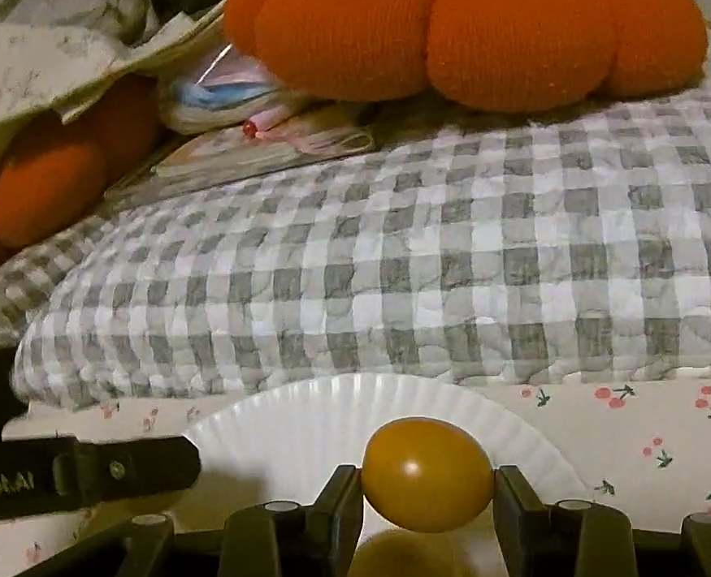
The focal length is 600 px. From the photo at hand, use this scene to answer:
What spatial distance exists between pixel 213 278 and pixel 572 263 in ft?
0.638

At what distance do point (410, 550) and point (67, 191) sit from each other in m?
0.511

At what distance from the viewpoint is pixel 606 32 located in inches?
12.27

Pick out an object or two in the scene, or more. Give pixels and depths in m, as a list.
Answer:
- small orange round fruit (427,475): 0.128 m

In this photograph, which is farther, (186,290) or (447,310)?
(186,290)

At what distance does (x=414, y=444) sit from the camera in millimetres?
133

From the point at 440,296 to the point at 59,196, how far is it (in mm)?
426

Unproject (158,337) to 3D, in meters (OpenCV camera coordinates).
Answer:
(-0.118, 0.027, 0.345)

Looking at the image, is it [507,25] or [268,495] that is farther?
[507,25]

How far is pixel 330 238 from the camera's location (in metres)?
0.319

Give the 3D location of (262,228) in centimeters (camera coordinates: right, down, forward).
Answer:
(-5.5, -3.5, 35.2)

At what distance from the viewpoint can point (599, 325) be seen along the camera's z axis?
24.8 cm

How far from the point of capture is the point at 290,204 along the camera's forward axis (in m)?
0.363

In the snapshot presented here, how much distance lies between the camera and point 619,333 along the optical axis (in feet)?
0.805

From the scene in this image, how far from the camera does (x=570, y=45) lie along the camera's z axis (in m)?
0.311

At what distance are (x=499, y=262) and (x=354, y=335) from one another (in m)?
0.078

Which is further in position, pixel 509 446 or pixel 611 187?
pixel 611 187

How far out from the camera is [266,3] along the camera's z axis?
0.373m
